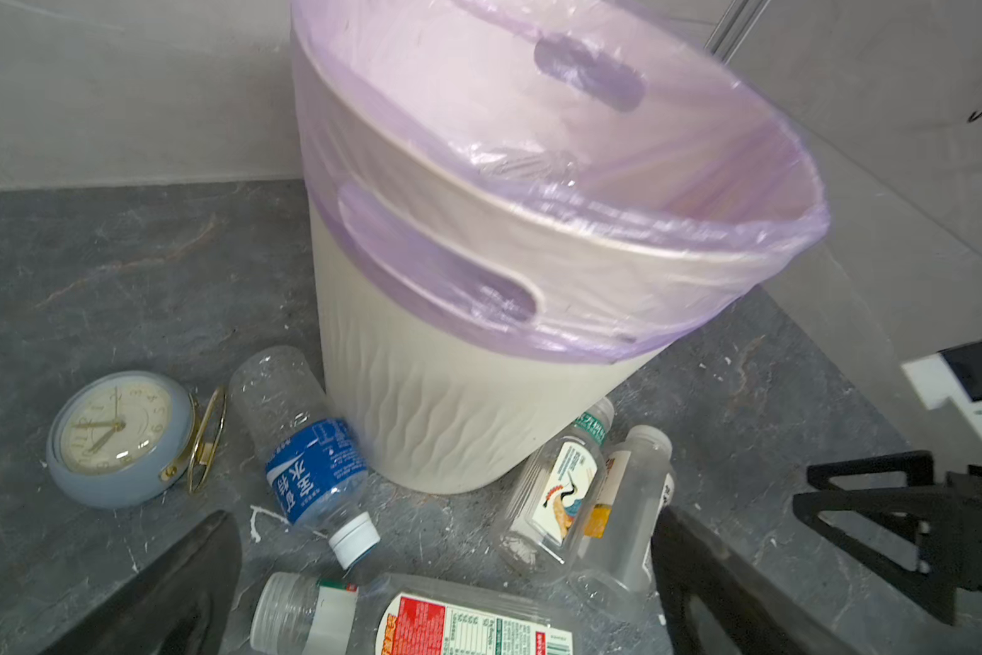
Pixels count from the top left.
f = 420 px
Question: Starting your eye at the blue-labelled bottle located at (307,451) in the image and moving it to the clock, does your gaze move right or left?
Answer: left

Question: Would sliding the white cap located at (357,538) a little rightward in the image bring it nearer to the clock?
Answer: no

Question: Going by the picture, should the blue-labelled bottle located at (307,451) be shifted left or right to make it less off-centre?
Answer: right

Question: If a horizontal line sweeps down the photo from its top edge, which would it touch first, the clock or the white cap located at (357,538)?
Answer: the clock

